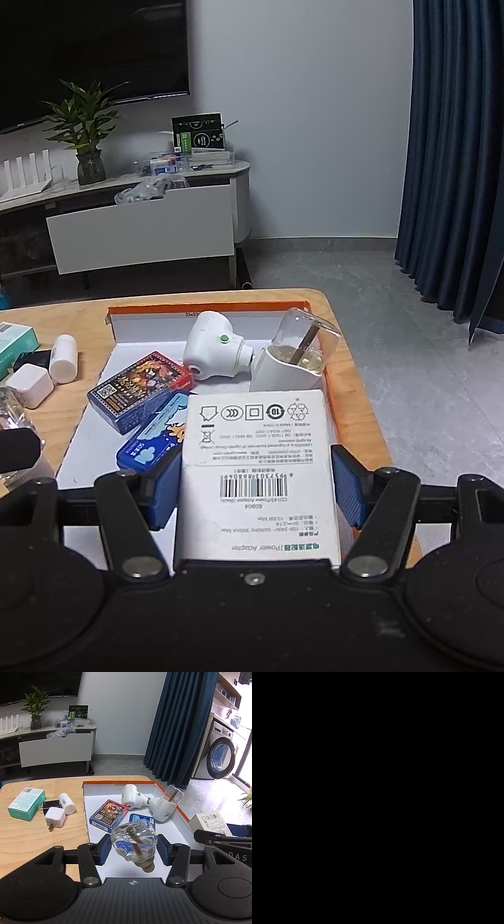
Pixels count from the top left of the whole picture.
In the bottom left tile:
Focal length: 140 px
viewer distance to the teal box at x=26, y=804 (inches): 11.7
the spot at x=122, y=756 or the black charger at x=50, y=804 farther away: spot at x=122, y=756
the white charger at x=54, y=817 range from camera (inches): 11.2
range to the card box at x=108, y=815 (inches): 12.9
